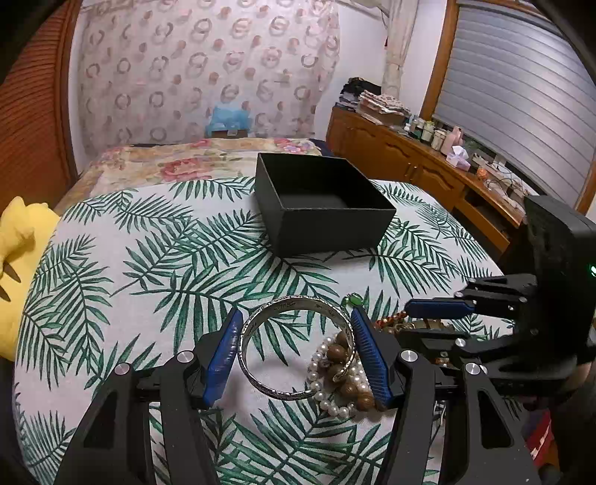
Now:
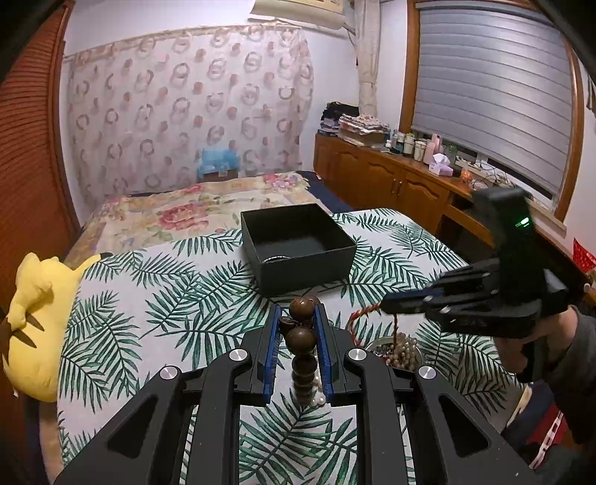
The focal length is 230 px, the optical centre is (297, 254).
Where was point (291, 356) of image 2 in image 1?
[309, 338]
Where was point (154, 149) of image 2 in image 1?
[164, 102]
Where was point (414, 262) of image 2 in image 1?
[442, 244]
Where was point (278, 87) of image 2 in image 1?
[301, 54]
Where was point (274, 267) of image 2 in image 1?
[299, 217]
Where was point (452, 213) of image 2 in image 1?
[463, 207]
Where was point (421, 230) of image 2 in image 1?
[447, 214]
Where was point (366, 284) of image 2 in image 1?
[396, 258]
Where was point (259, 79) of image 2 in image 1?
[283, 43]
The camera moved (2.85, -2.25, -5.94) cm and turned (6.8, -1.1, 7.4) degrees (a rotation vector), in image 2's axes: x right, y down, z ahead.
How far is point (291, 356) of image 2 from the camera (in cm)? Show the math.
Same point in image 1: (309, 338)
Lens distortion: too large to triangulate
Depth ≈ 22.1 cm
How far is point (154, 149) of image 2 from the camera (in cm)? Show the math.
Same point in image 1: (164, 102)
Lens distortion: too large to triangulate
Depth ≈ 154.5 cm
